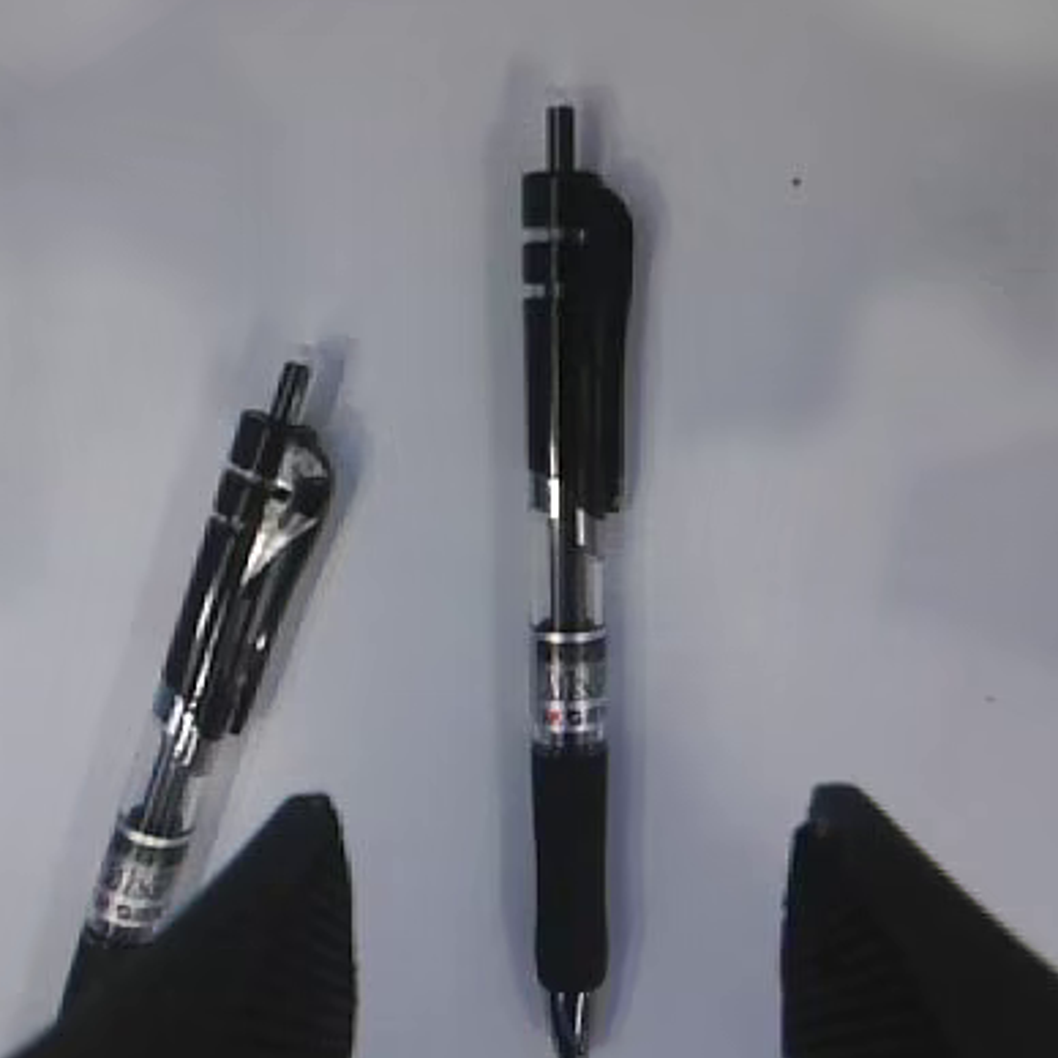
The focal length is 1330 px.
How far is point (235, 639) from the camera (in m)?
0.200
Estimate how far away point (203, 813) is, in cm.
21.5
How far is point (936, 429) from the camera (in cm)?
20.1
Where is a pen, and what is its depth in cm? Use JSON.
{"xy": [576, 219], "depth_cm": 18.8}
